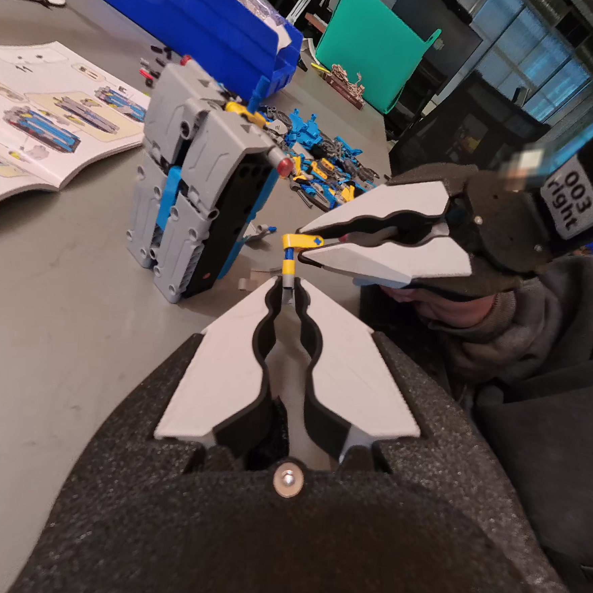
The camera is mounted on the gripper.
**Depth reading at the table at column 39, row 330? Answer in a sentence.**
The table at column 39, row 330 appears at a camera distance of 13.4 centimeters.

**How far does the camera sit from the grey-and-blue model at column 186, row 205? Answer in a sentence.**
The depth of the grey-and-blue model at column 186, row 205 is 13.9 centimeters.

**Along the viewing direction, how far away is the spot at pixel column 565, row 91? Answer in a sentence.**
The distance from the camera to the spot at pixel column 565, row 91 is 505.7 centimeters.

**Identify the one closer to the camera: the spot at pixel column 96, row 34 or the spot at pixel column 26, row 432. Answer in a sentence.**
The spot at pixel column 96, row 34 and the spot at pixel column 26, row 432 differ in depth, and the closer of them is the spot at pixel column 26, row 432.

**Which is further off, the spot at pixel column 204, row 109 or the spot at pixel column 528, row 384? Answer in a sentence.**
Of the spot at pixel column 204, row 109 and the spot at pixel column 528, row 384, the one sitting further away is the spot at pixel column 528, row 384.

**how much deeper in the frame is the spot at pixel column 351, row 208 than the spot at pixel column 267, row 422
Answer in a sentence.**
Along the optical axis, the spot at pixel column 351, row 208 is offset behind the spot at pixel column 267, row 422 by 8.6 centimeters.

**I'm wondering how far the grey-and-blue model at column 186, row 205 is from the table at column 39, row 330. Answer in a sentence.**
The distance separating the table at column 39, row 330 and the grey-and-blue model at column 186, row 205 is roughly 9.7 centimeters.

